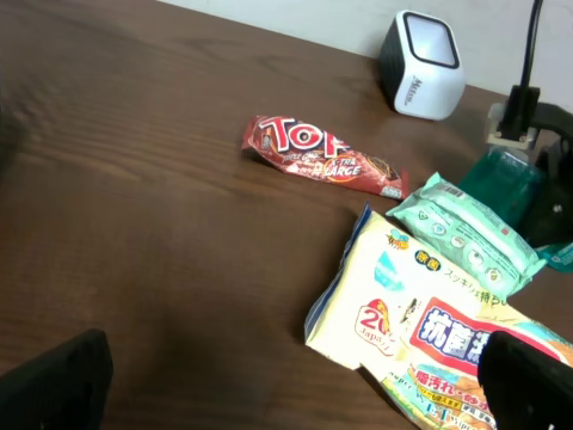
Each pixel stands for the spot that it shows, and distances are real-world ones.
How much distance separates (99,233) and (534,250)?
1.128ft

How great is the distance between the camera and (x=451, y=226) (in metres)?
0.32

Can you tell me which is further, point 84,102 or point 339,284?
point 84,102

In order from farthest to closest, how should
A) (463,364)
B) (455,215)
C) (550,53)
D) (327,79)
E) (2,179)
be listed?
(550,53)
(327,79)
(455,215)
(2,179)
(463,364)

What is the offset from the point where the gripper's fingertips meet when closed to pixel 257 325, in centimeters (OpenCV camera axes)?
(-1.9, 3.5, 14.8)

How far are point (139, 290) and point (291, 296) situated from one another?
0.10m

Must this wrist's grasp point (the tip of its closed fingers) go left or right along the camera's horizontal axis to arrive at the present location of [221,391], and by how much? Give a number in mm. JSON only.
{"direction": "left", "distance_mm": 36}

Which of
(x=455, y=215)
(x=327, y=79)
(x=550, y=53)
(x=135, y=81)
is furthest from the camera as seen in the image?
(x=550, y=53)

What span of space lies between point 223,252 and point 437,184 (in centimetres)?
20.6

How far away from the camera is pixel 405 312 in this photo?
0.24 meters

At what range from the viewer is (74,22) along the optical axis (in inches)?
16.49

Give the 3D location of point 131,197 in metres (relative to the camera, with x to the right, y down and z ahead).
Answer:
(-0.112, -0.013, 0.283)

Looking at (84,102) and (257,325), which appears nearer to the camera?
(257,325)

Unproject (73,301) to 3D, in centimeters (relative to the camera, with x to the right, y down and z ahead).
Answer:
(-12.1, 4.9, 22.2)

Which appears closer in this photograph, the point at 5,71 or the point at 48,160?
the point at 48,160

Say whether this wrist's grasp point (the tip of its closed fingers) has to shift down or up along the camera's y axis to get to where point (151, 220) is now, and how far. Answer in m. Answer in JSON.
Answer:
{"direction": "up", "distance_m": 0.030}

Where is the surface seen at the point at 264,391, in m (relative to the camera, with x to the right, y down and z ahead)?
(-0.012, 0.099, 0.217)

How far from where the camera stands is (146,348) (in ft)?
0.71

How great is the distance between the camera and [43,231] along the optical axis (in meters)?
0.24

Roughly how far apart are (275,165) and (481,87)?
1.560ft

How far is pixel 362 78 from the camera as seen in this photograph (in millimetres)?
529

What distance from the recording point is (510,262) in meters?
0.31

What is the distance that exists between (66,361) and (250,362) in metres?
0.16

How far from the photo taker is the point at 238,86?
424mm

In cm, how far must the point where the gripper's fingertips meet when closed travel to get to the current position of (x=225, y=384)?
13.7

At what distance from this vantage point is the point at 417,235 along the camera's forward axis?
328 millimetres

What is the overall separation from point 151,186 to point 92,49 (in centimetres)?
20.1
